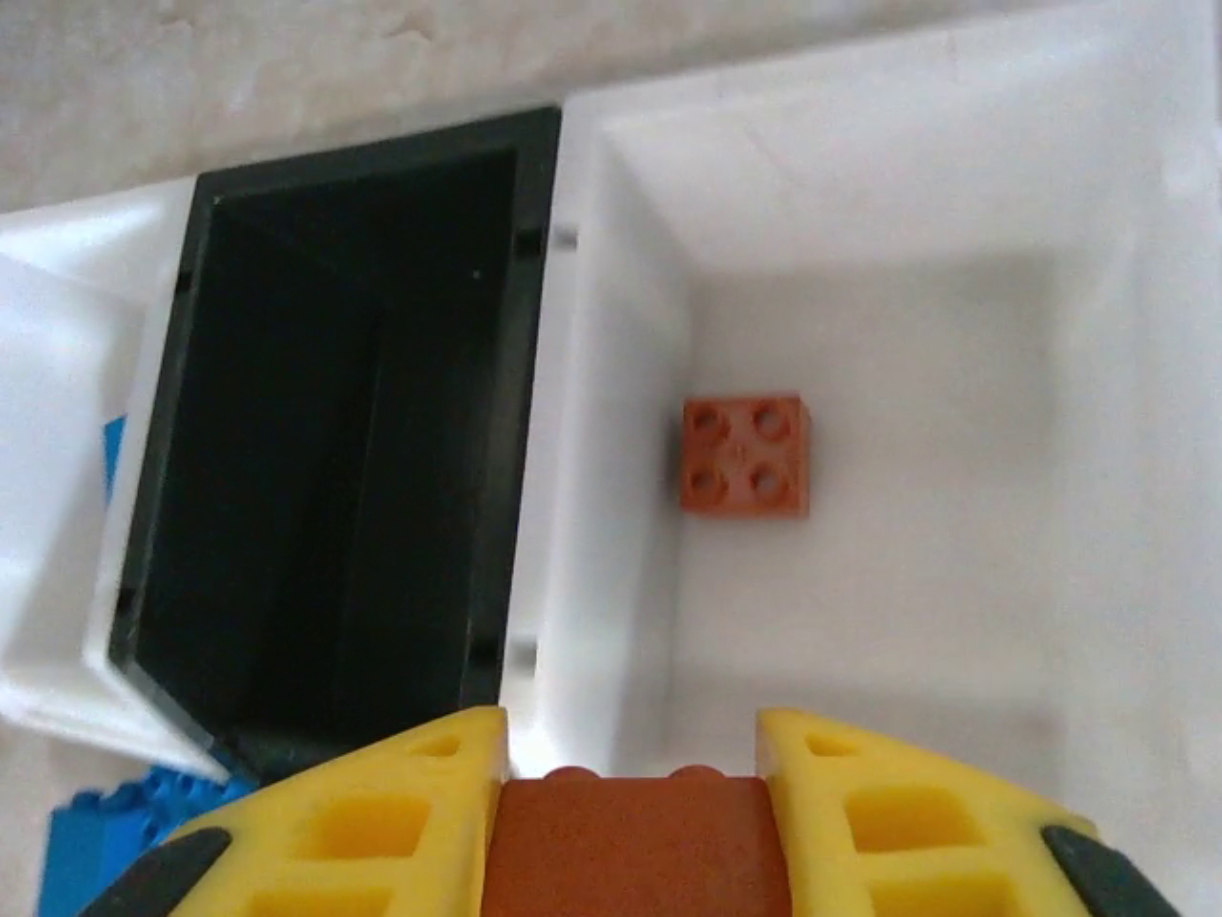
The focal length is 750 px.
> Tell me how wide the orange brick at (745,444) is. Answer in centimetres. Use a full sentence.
Measured across, the orange brick at (745,444) comes to 3.2 centimeters.
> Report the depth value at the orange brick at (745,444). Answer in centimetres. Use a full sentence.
Looking through the camera, the orange brick at (745,444) is about 19.5 centimeters away.
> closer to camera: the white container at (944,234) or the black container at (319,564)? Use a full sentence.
Checking the white container at (944,234) against the black container at (319,564), the one with less depth is the white container.
